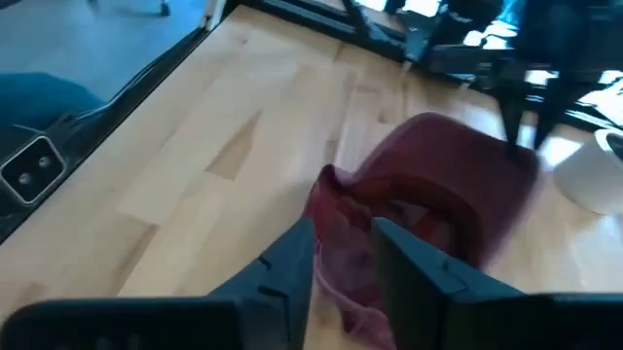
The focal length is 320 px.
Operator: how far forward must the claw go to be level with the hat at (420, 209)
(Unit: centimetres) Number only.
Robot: 21.0
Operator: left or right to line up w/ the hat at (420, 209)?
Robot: right
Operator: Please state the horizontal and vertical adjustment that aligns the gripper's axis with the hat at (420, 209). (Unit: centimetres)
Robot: 10.1 right / 9.7 down
